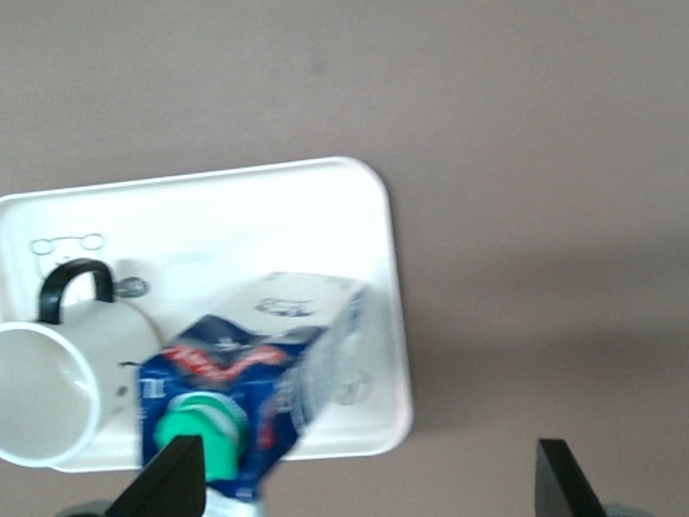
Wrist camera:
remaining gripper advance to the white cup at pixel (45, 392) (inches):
9.3
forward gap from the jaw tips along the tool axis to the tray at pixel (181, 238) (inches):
10.3
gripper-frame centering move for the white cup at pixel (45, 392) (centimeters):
left: 25.4, down: 7.3
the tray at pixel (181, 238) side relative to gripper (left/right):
left
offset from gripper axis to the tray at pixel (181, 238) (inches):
left: 6.3, up: 1.5
